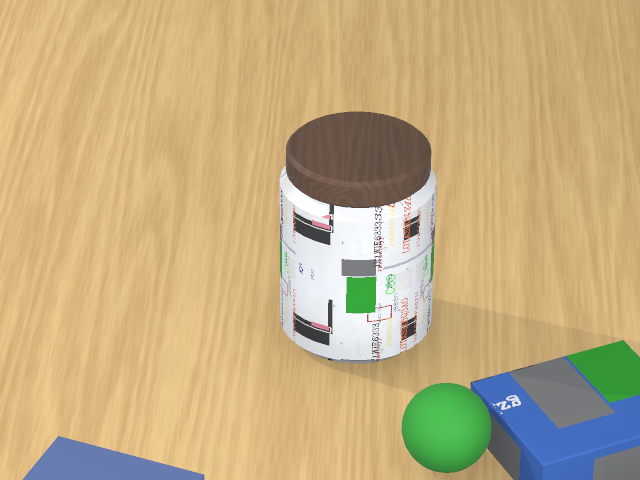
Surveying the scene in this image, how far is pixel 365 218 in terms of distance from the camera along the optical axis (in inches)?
48.63

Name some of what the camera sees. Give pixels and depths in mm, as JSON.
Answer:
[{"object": "ball", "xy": [446, 427], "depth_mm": 1187}]

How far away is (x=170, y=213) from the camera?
1.407m

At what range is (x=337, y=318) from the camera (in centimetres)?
126.7

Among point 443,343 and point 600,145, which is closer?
point 443,343

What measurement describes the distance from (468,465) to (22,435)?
21.8 cm

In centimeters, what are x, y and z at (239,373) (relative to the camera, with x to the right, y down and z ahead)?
(-4.1, 6.7, 128.0)

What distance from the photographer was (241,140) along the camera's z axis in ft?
4.835

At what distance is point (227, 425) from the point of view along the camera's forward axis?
48.97 inches

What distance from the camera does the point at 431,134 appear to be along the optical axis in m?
1.481

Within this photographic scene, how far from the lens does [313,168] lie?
1238 millimetres

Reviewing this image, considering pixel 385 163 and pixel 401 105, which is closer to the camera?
pixel 385 163

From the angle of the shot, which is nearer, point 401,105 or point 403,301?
point 403,301

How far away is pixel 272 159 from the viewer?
1.456m

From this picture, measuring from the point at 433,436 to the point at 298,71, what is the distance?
16.15 inches

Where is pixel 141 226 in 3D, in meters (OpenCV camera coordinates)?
(-0.098, -0.007, 1.395)

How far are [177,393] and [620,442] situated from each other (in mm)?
226

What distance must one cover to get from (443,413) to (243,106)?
371 mm
